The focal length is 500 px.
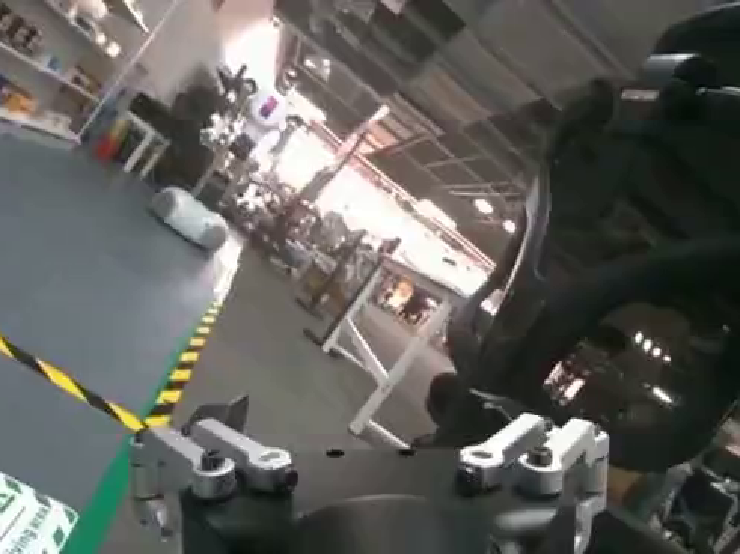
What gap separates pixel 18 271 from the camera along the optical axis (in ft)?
4.812

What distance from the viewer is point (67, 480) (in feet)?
2.757

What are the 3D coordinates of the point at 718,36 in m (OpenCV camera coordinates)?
(0.484, -0.334, 0.728)

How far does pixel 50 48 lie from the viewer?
315.9 cm

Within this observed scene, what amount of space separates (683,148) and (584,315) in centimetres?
24.5

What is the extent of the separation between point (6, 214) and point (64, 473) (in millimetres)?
1429

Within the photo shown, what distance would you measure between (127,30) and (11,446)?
384.0 centimetres

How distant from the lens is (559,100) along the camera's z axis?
503.8 cm

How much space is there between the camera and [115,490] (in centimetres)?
90.7

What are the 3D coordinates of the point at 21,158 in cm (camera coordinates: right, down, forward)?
(-203.0, -68.9, 277.4)

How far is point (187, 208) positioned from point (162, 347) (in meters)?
2.429

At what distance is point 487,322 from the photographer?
0.828 m

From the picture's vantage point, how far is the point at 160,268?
2.690 m

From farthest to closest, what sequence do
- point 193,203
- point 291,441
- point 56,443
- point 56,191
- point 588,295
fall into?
point 193,203 → point 56,191 → point 291,441 → point 56,443 → point 588,295

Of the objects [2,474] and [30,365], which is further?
[30,365]

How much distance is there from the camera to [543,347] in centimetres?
70.7

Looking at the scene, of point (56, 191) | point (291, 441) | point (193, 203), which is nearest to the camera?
point (291, 441)

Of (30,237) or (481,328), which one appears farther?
(30,237)

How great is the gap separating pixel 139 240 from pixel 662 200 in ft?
9.547

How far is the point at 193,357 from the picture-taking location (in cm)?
182.0

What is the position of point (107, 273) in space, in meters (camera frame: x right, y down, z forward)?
(-1.092, -0.015, 2.004)

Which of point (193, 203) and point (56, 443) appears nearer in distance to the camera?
point (56, 443)

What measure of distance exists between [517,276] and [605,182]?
6.82 inches
